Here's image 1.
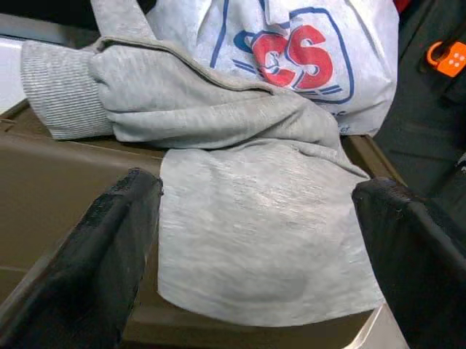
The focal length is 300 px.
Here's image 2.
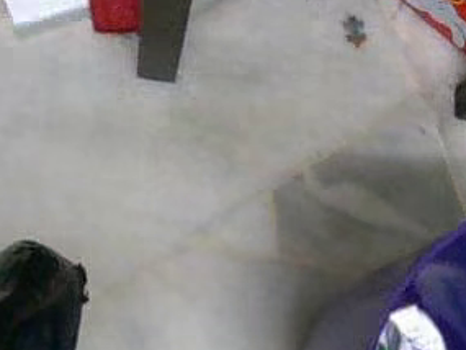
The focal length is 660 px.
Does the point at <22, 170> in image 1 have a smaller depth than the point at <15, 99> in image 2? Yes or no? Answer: Yes.
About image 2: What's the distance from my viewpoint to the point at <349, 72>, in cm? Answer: 69.6 cm.
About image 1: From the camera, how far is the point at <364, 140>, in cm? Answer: 36.4 cm.
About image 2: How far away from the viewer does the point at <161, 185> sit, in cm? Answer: 63.5 cm.
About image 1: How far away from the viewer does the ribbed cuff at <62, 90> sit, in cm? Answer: 20.3 cm.
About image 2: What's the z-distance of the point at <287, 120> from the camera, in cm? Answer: 67.2 cm.
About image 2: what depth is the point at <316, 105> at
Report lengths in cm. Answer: 68.2 cm.
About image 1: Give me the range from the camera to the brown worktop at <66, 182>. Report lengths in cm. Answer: 22.8 cm.
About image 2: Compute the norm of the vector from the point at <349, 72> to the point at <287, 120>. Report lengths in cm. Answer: 8.7 cm.
